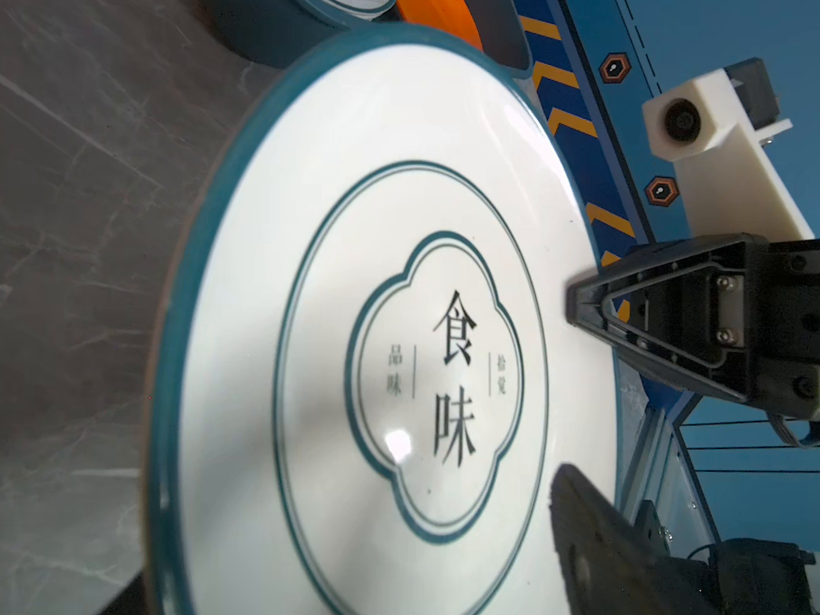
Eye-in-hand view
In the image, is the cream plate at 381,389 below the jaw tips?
No.
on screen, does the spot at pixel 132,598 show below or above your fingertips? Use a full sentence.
The spot at pixel 132,598 appears below the fingertips in the picture.
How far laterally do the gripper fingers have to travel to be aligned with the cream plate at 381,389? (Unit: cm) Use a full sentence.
The side-to-side move that centers the gripper on the cream plate at 381,389 is 0.5 centimeters left.
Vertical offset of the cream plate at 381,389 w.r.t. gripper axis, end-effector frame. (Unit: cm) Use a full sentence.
According to the wrist camera, the cream plate at 381,389 sits relative to the claw's center line at 1.6 centimeters up.
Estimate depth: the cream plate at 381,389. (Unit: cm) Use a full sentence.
As far as I can tell, the cream plate at 381,389 is 9.9 centimeters from the camera.
